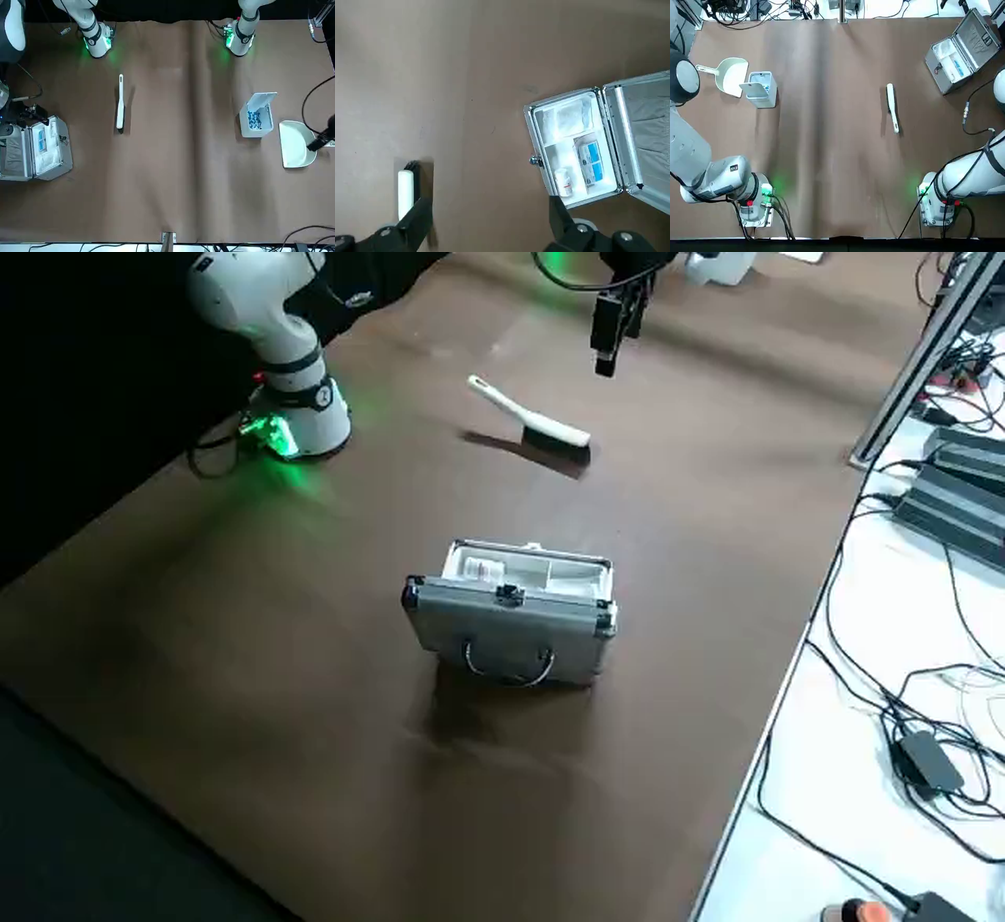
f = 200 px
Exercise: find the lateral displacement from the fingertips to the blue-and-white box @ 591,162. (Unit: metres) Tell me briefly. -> Should be 0.215 metres to the right.
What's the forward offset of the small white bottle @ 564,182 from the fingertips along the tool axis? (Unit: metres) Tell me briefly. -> Approximately 0.298 metres.
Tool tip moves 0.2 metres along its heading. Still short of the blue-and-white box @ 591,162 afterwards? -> Yep
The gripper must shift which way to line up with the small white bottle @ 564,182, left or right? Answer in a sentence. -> That's right.
